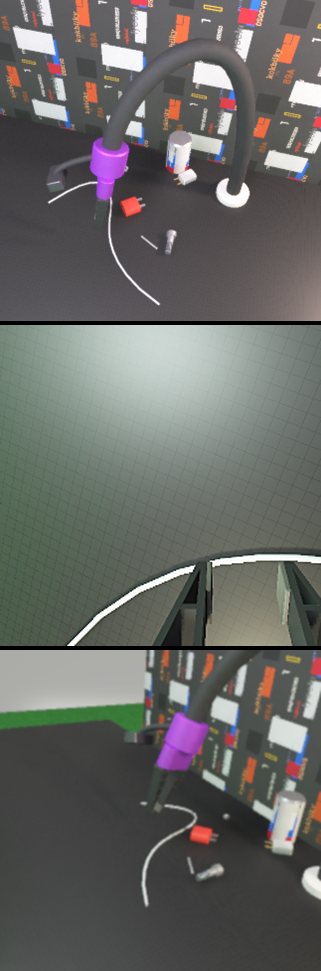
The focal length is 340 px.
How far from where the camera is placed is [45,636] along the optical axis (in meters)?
0.32

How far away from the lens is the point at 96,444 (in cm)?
25.7

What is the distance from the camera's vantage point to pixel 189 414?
8.74 inches

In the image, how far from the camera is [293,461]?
0.20 m

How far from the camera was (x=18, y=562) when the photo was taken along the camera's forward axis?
0.32 meters

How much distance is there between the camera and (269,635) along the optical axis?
0.23 meters

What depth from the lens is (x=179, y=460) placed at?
0.23m

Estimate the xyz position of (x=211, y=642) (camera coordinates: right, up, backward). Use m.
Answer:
(0.039, -0.116, -0.253)

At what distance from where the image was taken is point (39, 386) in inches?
10.51

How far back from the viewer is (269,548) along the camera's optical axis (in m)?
0.22

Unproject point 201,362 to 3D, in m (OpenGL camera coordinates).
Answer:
(0.026, 0.077, -0.211)
